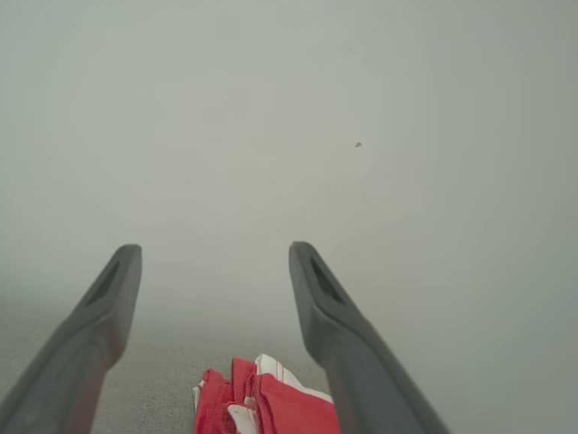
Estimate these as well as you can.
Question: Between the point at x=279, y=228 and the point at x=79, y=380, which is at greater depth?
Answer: the point at x=279, y=228

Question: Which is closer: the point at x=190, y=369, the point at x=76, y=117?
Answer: the point at x=190, y=369

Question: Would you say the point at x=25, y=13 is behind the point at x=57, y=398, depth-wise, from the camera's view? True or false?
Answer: true

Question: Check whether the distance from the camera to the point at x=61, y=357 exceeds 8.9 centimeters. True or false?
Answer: false

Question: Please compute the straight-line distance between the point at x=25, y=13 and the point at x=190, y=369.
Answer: about 36.6 centimeters

